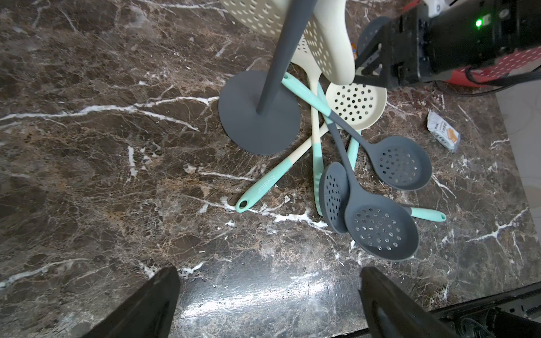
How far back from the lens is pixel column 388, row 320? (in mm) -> 77 mm
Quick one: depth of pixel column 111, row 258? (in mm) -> 223 mm
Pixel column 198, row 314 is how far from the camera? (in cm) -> 23.7 cm
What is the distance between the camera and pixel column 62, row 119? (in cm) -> 23.6 cm
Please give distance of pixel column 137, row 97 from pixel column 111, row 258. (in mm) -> 198 mm
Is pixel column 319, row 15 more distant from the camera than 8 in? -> no
